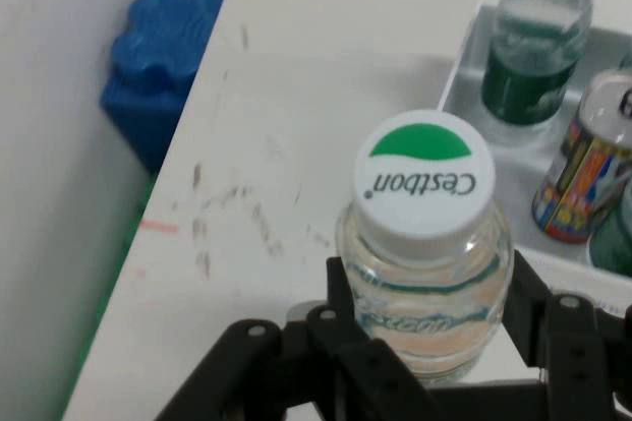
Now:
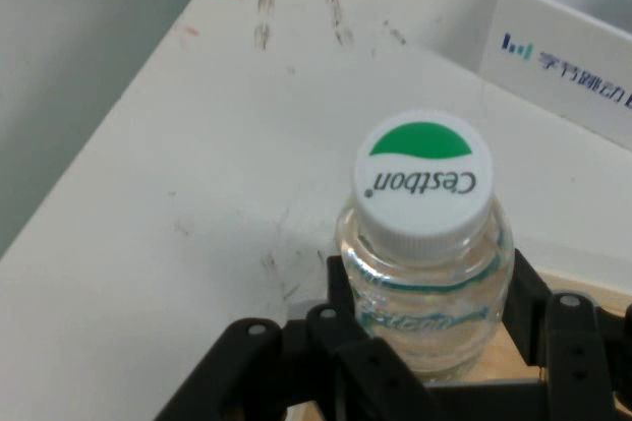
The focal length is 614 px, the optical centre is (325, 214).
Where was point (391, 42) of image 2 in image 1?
[316, 248]
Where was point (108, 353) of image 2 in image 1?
out of view
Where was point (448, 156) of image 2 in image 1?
moved
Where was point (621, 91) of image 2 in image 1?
hidden
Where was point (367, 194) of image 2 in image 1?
moved
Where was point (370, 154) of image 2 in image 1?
moved
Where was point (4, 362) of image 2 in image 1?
out of view
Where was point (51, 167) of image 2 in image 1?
[26, 398]
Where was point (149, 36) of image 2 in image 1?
[91, 240]
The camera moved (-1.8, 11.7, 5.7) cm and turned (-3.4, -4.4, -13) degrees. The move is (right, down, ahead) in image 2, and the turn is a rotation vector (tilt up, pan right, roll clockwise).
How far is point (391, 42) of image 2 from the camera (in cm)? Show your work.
Match in image 1: (316, 248)
Lens distortion: small
Corrected for the turn = (316, 248) rotated by (3.4, 4.4, 13) degrees = (359, 214)
Disparity in y = 214 - 42 = 172 px
Pixels from centre = 214 - 214 = 0 px
Depth = (focal length * move down - pixels from centre * move ahead) / disparity = (614 * 11.7 - 0 * 5.7) / 172 = (7183.8 - 0) / 172 = 7183.8 / 172 = 41.8 cm
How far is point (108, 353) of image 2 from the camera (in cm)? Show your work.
Match in image 1: out of view, so can't triangulate
Depth ~ 34.1 cm
